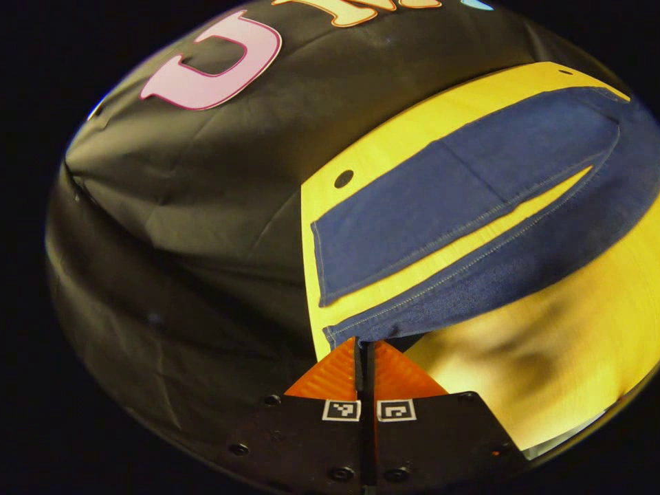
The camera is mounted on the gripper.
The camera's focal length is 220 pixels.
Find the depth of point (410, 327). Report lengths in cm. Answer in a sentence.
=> The depth of point (410, 327) is 21.1 centimeters.
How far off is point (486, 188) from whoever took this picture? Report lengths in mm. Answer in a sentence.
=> Seen from the camera, point (486, 188) lies at a depth of 212 millimeters.
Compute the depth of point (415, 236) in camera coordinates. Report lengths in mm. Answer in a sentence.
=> The camera is separated from point (415, 236) by 260 millimeters.
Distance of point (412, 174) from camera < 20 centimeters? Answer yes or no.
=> No
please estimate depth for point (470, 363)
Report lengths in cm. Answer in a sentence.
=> Point (470, 363) has a depth from the camera of 14.9 centimeters.
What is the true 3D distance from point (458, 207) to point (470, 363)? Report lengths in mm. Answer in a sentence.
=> Between point (458, 207) and point (470, 363), the distance is 203 millimeters.
